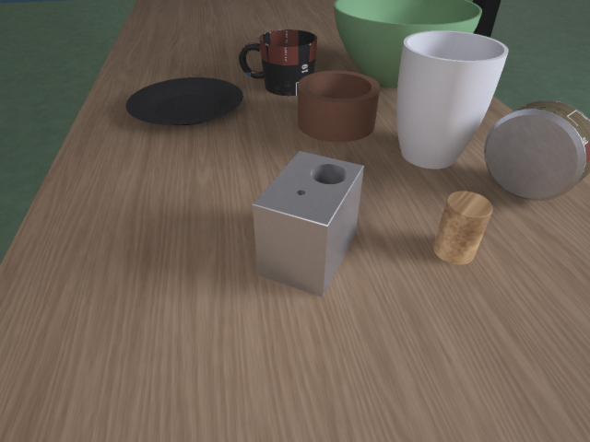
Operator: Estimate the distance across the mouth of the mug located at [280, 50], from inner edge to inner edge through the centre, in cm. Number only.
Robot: 8
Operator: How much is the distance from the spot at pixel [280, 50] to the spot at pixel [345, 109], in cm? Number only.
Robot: 15
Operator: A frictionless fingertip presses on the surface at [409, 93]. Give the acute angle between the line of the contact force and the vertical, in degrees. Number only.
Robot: 86
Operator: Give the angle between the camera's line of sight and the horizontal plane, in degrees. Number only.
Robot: 40
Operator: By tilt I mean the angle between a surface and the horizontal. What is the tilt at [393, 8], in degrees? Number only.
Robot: 73
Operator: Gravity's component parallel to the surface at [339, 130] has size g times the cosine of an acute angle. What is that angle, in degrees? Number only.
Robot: 0
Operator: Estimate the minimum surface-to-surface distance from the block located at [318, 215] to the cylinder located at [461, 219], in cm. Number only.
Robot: 6
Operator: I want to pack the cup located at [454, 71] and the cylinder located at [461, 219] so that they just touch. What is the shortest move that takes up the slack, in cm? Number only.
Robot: 9
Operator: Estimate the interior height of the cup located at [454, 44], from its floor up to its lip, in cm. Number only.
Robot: 11
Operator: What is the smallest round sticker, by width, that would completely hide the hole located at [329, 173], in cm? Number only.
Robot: 3
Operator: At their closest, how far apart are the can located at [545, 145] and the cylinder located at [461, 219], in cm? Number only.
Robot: 9
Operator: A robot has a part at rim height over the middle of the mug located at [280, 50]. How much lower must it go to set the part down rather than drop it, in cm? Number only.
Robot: 6
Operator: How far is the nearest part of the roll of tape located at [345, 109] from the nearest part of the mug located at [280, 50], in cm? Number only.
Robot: 5
